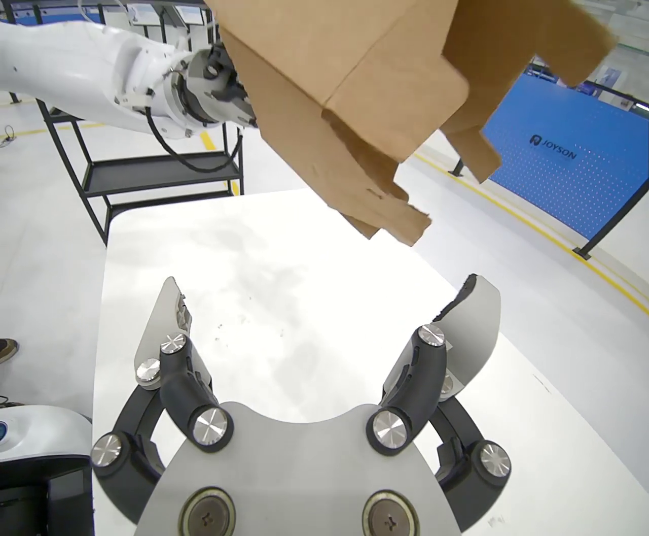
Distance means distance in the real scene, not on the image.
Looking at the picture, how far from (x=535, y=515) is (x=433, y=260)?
1.555 metres

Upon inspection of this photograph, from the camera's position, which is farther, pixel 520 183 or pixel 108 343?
pixel 520 183

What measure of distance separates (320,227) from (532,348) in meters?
1.472

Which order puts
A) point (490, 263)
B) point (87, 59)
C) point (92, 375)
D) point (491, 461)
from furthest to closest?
point (490, 263) > point (92, 375) > point (87, 59) > point (491, 461)

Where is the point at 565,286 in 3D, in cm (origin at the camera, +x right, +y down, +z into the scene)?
(188.5, 12.5, 160.4)

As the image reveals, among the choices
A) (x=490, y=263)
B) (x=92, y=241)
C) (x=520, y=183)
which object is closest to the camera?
(x=92, y=241)

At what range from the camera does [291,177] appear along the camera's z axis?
2103 millimetres

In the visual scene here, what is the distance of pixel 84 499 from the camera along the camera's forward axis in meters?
0.474

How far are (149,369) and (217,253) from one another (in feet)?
1.306

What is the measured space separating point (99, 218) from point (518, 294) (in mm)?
2626

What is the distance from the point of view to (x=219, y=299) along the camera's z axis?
0.395 metres

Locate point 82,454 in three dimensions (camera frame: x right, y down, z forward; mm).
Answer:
(-450, 378, 480)

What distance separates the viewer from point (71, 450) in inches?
18.71

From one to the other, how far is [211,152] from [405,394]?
4.834ft

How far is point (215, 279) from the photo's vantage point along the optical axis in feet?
1.379

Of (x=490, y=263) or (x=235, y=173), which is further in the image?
(x=490, y=263)

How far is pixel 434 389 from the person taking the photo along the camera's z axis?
0.218 ft

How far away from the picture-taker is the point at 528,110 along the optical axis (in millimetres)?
2008

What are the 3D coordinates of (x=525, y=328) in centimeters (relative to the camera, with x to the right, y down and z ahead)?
(126.7, 34.7, 131.9)

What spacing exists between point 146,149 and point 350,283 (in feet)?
7.930

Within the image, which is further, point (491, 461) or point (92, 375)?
point (92, 375)

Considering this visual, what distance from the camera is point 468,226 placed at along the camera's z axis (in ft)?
6.528

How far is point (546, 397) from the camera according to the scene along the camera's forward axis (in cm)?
33.5
